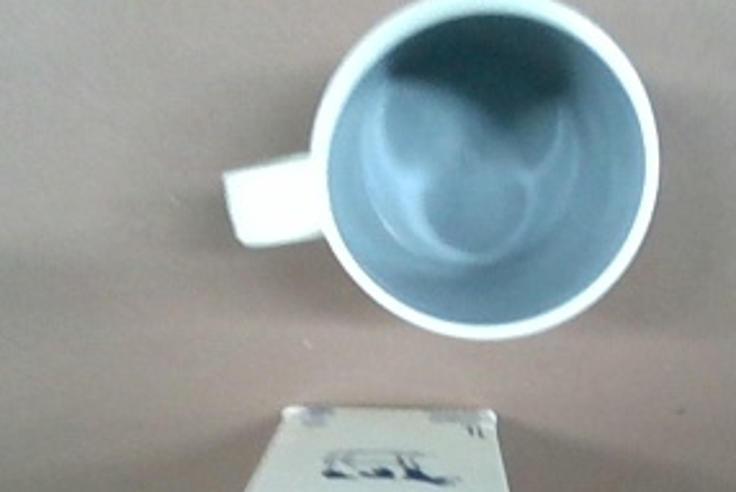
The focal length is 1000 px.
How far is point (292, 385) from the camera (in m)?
0.34
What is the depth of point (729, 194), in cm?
33.1
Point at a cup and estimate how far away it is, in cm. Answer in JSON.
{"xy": [474, 176], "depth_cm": 32.4}
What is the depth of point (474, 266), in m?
0.33
